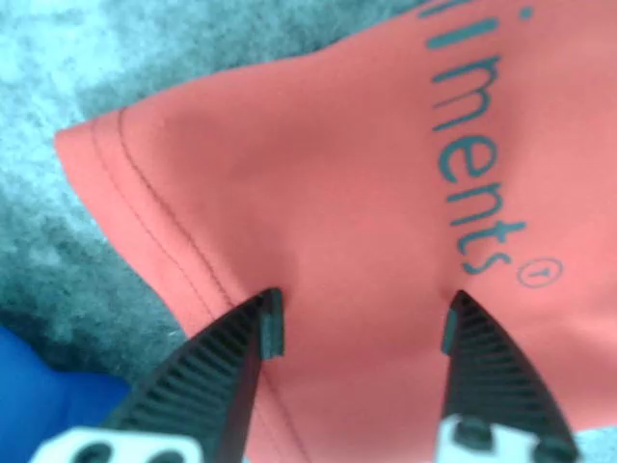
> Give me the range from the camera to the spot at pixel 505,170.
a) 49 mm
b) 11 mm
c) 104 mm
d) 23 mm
c) 104 mm
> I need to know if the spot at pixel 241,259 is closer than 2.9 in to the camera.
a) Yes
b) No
b) No
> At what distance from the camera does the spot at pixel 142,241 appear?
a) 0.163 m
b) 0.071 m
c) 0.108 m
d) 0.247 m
c) 0.108 m
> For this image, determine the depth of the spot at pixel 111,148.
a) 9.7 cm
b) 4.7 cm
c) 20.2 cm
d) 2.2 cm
a) 9.7 cm
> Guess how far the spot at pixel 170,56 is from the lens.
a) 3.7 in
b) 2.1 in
a) 3.7 in
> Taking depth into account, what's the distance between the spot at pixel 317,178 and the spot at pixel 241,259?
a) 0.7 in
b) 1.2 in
b) 1.2 in
